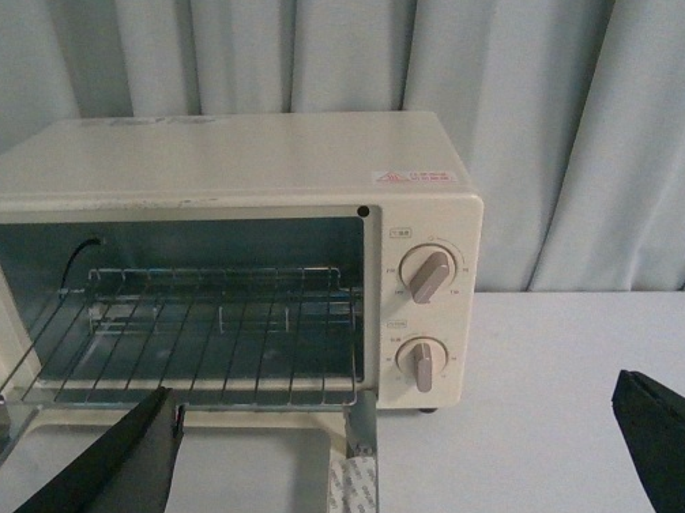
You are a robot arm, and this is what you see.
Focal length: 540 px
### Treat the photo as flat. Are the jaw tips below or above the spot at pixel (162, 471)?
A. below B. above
B.

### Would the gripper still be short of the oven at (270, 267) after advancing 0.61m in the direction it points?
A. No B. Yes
A.

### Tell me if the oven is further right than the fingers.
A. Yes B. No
B.

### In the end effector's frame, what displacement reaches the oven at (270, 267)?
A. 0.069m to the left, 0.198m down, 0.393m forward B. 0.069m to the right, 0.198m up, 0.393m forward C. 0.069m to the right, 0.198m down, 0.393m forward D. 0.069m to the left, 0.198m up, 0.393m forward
A.

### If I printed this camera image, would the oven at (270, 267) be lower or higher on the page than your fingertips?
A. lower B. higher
B.

